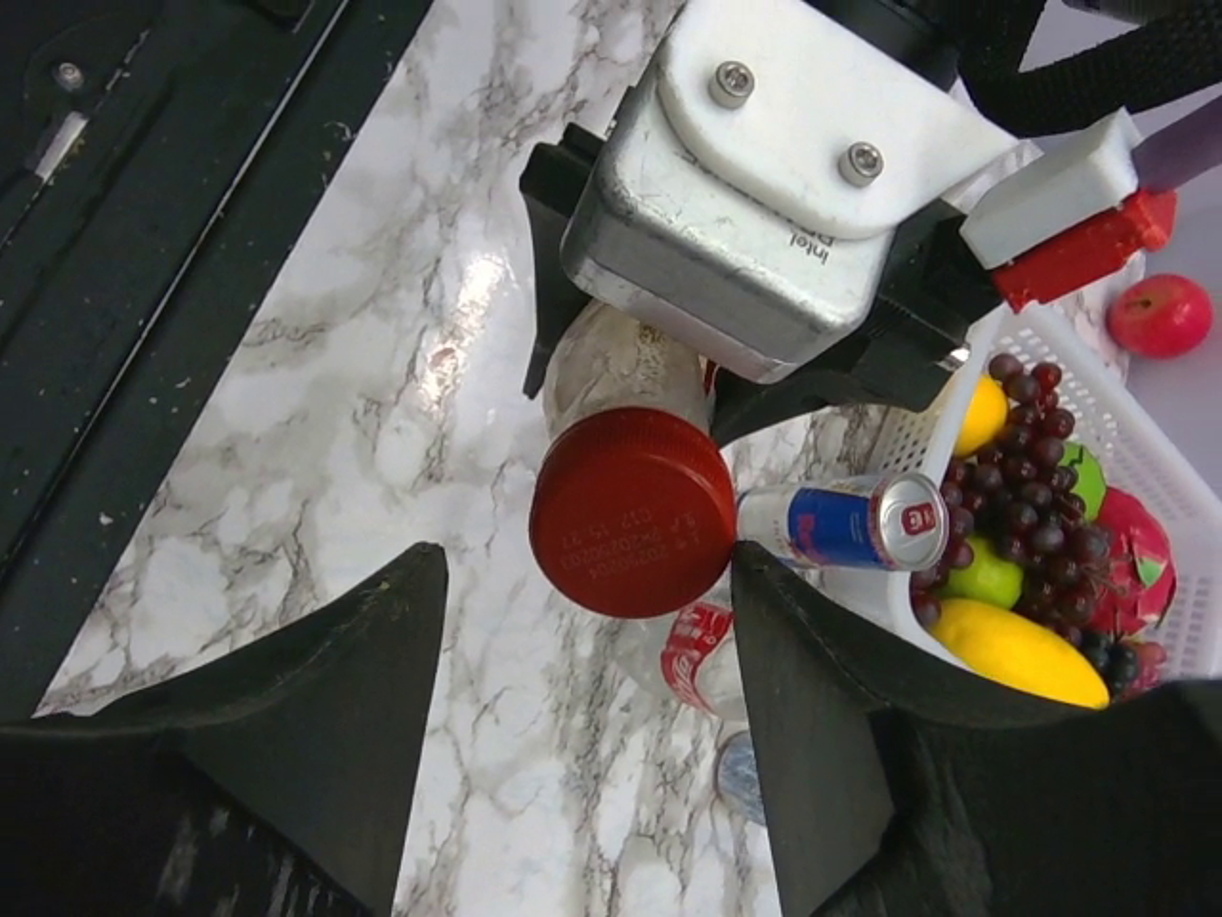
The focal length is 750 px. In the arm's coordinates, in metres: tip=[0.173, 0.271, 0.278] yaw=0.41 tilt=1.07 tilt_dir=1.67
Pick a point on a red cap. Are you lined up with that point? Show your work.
Red cap: pixel (634, 491)
Where the gripper would land, going straight down: (585, 561)
Gap right in the picture ≈ 0.001 m
Gap up in the picture ≈ 0.013 m
Picture right, in the arm's axes = (cos(yaw), sin(yaw)) = (cos(0.41), sin(0.41)) = (0.917, 0.399)
Picture up, in the arm's axes = (-sin(yaw), cos(yaw)) = (-0.399, 0.917)
Move = gap right · picture right + gap up · picture up = 0.001 · (0.917, 0.399) + 0.013 · (-0.399, 0.917) = (-0.004, 0.012) m
Target = tip + move = (0.173, 0.271) + (-0.004, 0.012) = (0.169, 0.283) m
Distance to move = √((-0.004)² + 0.012²) = 0.013 m
Lined up (within 0.02 m)? 0.013 < 0.02, so yes
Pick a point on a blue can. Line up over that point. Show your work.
Blue can: pixel (875, 520)
Where the gripper would land, going straight down: (585, 561)
Gap right in the picture ≈ 0.232 m
Gap up in the picture ≈ 0.016 m
Picture right, in the arm's axes = (cos(yaw), sin(yaw)) = (cos(0.41), sin(0.41)) = (0.917, 0.399)
Picture up, in the arm's axes = (-sin(yaw), cos(yaw)) = (-0.399, 0.917)
Move = gap right · picture right + gap up · picture up = 0.232 · (0.917, 0.399) + 0.016 · (-0.399, 0.917) = (0.206, 0.107) m
Target = tip + move = (0.173, 0.271) + (0.206, 0.107) = (0.379, 0.378) m
Distance to move = √(0.206² + 0.107²) = 0.232 m
Lined up before moving (within 0.02 m)? 0.232 ≥ 0.02, so no
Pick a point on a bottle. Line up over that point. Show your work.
Bottle: pixel (680, 658)
Where the gripper would land, going straight down: (585, 561)
Gap right in the picture ≈ 0.147 m
Gap up in the picture ≈ -0.051 m
Picture right, in the arm's axes = (cos(yaw), sin(yaw)) = (cos(0.41), sin(0.41)) = (0.917, 0.399)
Picture up, in the arm's axes = (-sin(yaw), cos(yaw)) = (-0.399, 0.917)
Move = gap right · picture right + gap up · picture up = 0.147 · (0.917, 0.399) + (-0.051) · (-0.399, 0.917) = (0.155, 0.012) m
Target = tip + move = (0.173, 0.271) + (0.155, 0.012) = (0.328, 0.283) m
Distance to move = √(0.155² + 0.012²) = 0.155 m
Lined up before moving (within 0.02 m)? 0.155 ≥ 0.02, so no
